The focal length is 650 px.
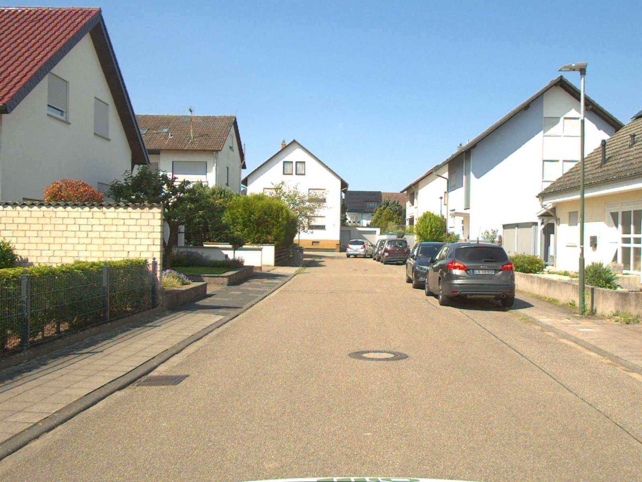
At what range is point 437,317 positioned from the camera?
13117 millimetres

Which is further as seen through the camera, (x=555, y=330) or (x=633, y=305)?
(x=633, y=305)

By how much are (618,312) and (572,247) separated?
12.8 meters

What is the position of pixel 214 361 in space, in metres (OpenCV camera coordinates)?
(-1.37, 1.47, 8.35)

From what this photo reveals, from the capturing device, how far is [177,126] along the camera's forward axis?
162ft

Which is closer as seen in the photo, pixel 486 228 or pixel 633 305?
pixel 633 305

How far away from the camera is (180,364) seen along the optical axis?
820 cm

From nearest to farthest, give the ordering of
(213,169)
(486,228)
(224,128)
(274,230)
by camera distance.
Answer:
1. (274,230)
2. (486,228)
3. (213,169)
4. (224,128)

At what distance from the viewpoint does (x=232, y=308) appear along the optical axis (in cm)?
1417

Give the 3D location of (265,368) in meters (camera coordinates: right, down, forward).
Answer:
(-0.66, 1.47, 7.84)

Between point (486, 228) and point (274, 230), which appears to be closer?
point (274, 230)

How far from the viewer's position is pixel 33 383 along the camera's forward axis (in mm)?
6875

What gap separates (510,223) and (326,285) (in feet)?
52.6

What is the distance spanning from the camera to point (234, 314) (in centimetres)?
1329

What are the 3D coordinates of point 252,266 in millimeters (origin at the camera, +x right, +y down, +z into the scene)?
(-3036, 1065, 29066)

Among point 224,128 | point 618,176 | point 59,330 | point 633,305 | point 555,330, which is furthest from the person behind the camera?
point 224,128

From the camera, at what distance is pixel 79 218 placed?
13.2 metres

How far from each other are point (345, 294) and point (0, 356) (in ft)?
35.8

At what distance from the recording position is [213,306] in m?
14.4

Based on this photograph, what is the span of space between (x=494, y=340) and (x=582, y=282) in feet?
24.4

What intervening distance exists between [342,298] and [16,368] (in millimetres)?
10355

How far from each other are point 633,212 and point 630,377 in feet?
45.2

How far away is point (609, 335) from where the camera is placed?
10.7 metres
